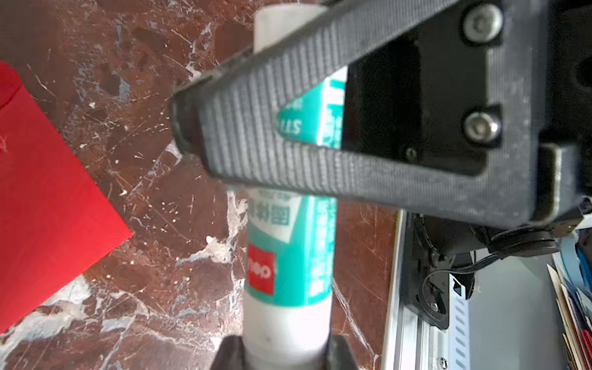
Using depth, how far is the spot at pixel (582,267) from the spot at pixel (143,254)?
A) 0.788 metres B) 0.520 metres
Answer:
A
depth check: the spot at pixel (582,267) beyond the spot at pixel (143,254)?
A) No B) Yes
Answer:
B
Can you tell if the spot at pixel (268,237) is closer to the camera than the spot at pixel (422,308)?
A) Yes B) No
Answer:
A
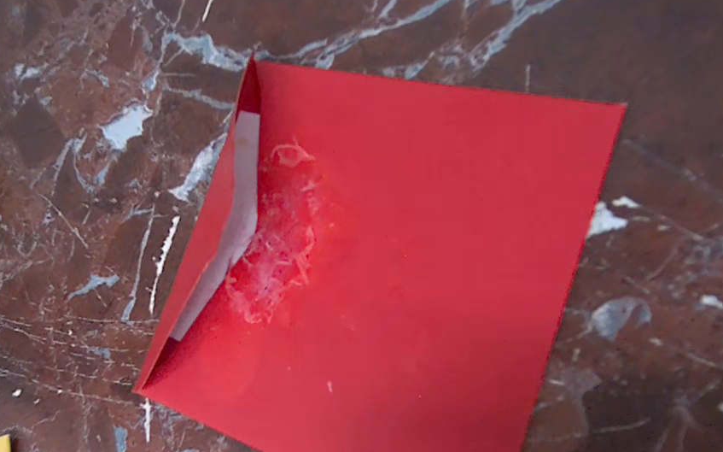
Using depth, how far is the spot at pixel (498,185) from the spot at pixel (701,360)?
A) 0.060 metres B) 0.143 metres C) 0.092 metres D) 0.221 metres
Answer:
A
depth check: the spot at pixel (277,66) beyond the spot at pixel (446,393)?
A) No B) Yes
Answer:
B
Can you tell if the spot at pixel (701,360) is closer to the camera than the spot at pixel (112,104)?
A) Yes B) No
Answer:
A
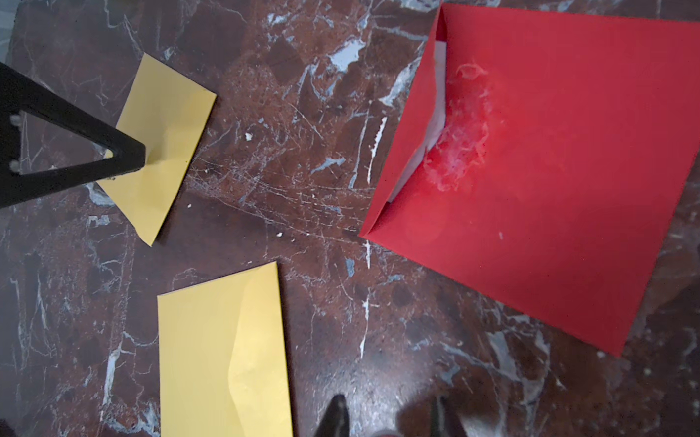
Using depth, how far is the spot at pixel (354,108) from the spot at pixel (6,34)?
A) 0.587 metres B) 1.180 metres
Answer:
A
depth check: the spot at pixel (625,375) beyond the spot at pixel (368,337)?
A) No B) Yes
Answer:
A
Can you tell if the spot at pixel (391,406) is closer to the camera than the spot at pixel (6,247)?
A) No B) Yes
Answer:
B
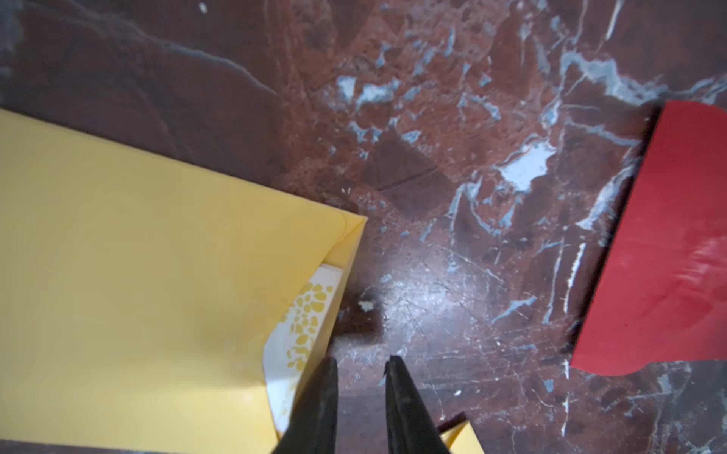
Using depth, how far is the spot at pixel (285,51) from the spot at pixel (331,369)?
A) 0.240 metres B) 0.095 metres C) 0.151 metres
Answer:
B
